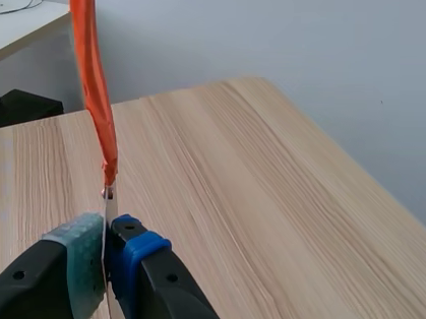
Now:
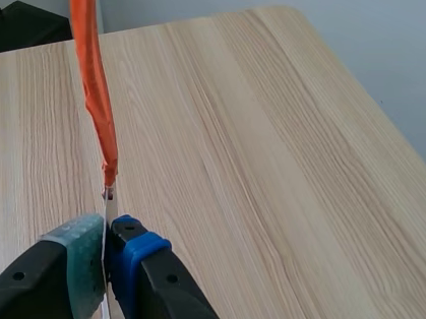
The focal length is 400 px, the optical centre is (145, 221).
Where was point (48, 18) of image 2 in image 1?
[43, 103]
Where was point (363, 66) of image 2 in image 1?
[334, 125]
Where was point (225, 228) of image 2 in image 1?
[216, 274]
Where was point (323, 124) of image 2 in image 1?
[301, 174]
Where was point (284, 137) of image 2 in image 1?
[265, 188]
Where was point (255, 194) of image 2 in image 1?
[243, 241]
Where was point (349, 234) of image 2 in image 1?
[337, 272]
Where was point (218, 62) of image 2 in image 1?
[199, 126]
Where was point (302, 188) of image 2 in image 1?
[287, 232]
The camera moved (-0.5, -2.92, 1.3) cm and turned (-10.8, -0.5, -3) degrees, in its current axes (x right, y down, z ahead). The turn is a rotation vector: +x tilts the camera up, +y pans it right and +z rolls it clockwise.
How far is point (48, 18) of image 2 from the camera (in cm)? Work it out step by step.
Same point in image 1: (43, 103)
Lens distortion: small
Without the rotation = (43, 103) rotated by (10.8, 0.5, 3) degrees = (48, 10)
Disparity in y = 10 - 18 = -8 px, too small to triangulate
Depth by eye ≈ 116.8 cm
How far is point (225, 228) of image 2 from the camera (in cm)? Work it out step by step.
Same point in image 1: (216, 274)
Lens distortion: small
Without the rotation = (216, 274) rotated by (10.8, 0.5, 3) degrees = (218, 202)
Disparity in y = 202 - 228 = -26 px
Pixels from centre = 202 - 221 = -19 px
Depth = (focal length · move down - pixels from centre · move ahead) / disparity = (400 · (-2.92) - (-19) · 1.3) / (-26) = (-1168 - (-24.7)) / (-26) = -1143.3 / (-26) = 44.0 cm
